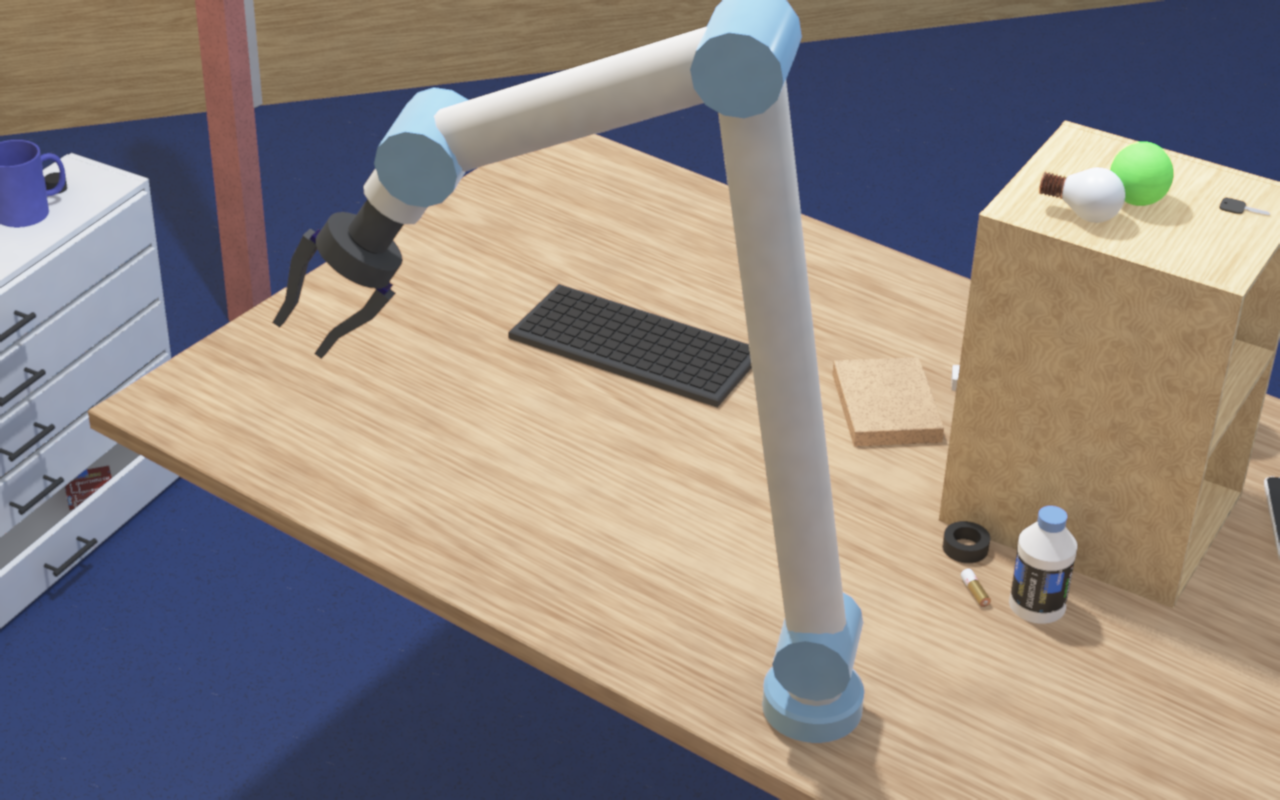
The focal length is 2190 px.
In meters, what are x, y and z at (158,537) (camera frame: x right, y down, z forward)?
(-0.846, 0.242, 3.850)

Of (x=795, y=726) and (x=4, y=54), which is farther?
(x=4, y=54)

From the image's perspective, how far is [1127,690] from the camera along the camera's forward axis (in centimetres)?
232.3

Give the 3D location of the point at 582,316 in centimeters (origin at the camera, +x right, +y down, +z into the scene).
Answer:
(-7.4, -10.8, 283.7)

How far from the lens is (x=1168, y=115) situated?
517.2 centimetres

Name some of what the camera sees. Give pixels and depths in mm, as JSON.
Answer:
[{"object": "bottle", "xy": [1043, 568], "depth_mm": 2359}]

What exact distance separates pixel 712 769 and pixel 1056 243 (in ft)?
4.64

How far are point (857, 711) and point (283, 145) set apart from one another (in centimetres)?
303.8

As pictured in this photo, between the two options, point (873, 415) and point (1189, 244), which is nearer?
point (1189, 244)

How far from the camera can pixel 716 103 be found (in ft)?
6.07

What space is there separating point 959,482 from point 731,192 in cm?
69.5

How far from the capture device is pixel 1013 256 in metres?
2.30

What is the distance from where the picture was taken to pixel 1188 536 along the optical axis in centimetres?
236.9

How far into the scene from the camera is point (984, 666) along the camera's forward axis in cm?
234.8

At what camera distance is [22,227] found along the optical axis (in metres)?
3.60

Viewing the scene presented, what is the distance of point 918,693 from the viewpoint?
7.585 feet

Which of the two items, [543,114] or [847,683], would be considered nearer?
[543,114]

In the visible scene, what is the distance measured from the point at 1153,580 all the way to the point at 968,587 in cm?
20.3
